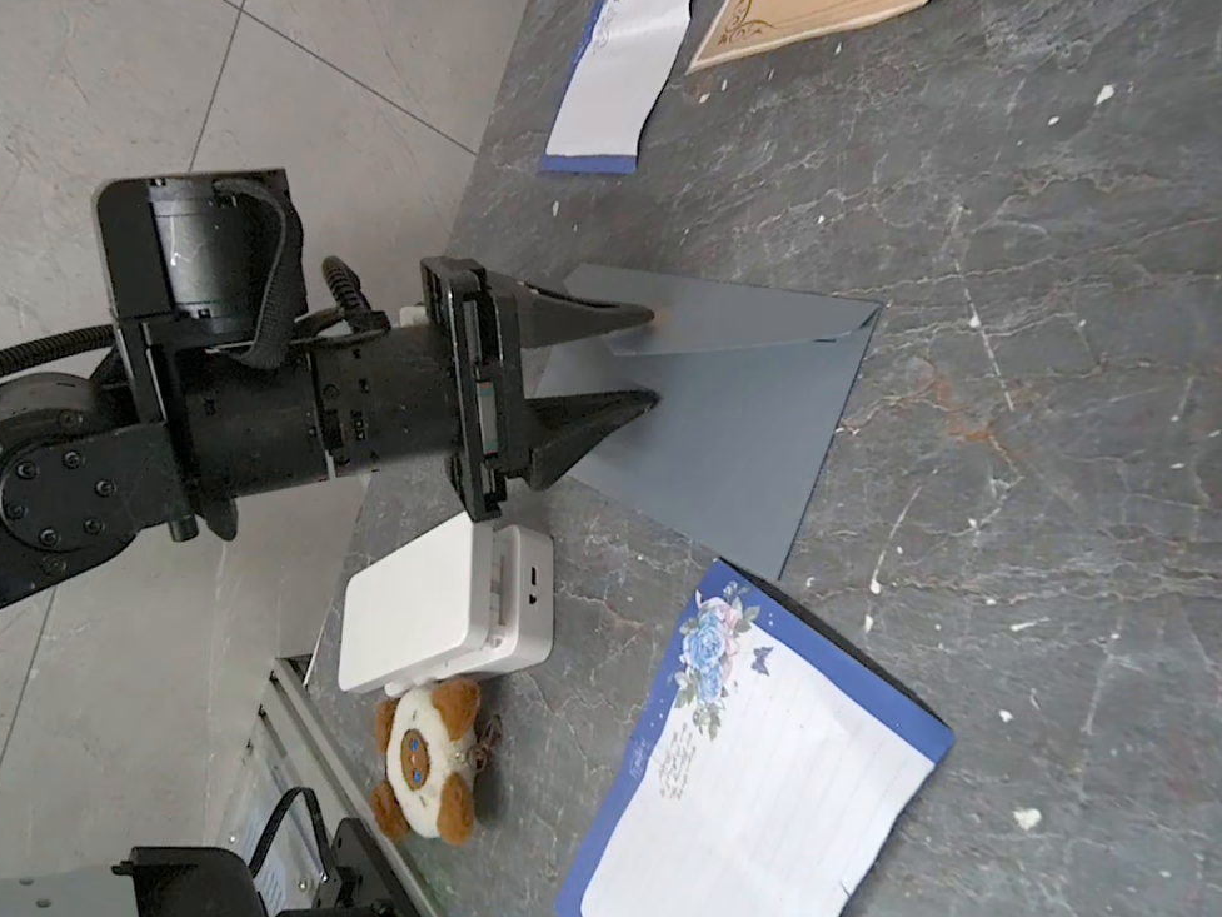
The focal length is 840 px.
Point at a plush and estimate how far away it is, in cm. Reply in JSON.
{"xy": [432, 746], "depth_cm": 43.5}
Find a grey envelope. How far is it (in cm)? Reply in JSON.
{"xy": [749, 359], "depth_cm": 37.4}
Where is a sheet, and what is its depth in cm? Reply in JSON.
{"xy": [774, 766], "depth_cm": 31.2}
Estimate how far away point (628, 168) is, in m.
0.484
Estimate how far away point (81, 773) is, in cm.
65.3
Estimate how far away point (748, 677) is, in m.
0.329
